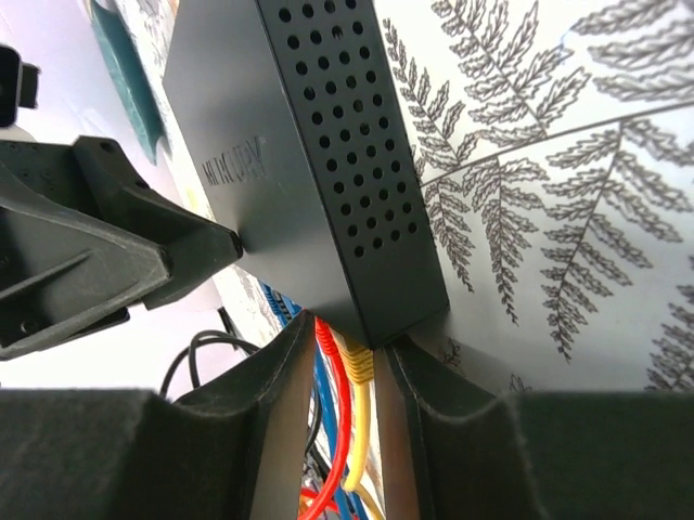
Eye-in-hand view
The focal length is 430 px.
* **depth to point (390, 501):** 8.9 cm
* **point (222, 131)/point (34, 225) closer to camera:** Point (222, 131)
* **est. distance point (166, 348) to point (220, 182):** 65.3 cm
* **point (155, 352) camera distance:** 73.8 cm
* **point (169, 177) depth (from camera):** 65.0 cm
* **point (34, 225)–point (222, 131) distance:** 9.5 cm
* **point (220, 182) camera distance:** 17.6 cm
